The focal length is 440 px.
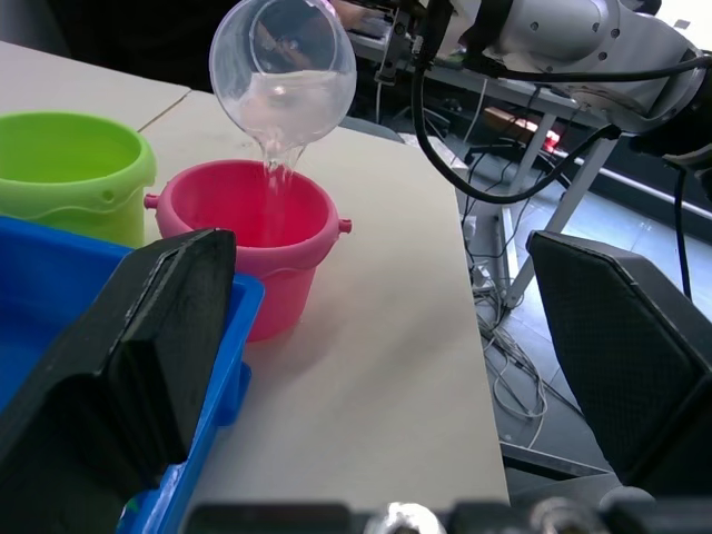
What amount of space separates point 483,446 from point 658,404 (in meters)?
0.242

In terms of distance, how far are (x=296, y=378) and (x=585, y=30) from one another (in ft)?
0.945

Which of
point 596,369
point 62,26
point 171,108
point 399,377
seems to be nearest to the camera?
point 596,369

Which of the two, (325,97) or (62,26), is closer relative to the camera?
(325,97)

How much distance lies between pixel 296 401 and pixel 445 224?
0.304 meters

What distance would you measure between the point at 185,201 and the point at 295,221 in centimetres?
7.7

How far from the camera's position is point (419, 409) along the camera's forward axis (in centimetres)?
29.2

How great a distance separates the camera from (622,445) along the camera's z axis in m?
0.069

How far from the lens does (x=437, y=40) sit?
0.265 metres

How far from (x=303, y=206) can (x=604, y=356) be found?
257 mm

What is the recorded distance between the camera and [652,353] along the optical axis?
0.062m

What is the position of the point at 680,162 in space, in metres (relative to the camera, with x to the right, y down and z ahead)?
(0.243, -0.076, 0.325)

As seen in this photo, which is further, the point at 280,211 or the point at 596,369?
the point at 280,211

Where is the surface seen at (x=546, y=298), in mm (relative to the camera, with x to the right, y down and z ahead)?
(41, 7, 93)

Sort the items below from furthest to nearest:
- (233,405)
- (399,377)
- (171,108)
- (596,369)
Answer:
(171,108) → (399,377) → (233,405) → (596,369)

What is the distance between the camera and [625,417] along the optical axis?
6.8 centimetres

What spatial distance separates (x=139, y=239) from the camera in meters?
0.309

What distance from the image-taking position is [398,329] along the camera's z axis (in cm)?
34.9

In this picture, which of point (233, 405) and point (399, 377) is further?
point (399, 377)

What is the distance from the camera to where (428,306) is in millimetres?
380

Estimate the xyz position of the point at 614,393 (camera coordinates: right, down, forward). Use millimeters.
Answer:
(42, 21, 70)

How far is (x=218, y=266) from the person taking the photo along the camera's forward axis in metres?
0.087

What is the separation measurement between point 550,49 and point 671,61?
0.249 feet
